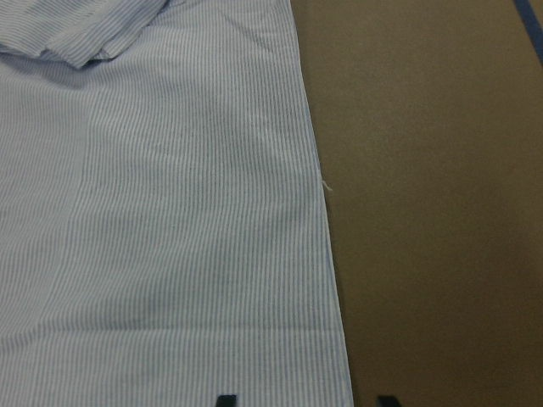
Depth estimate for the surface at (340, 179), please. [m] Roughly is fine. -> 0.23 m
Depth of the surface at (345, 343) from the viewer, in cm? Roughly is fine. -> 19 cm
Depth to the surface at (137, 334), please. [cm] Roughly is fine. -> 20 cm
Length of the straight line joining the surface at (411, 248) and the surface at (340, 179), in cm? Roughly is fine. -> 6 cm
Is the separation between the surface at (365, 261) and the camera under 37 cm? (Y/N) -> Y
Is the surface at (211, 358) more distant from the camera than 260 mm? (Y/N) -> N
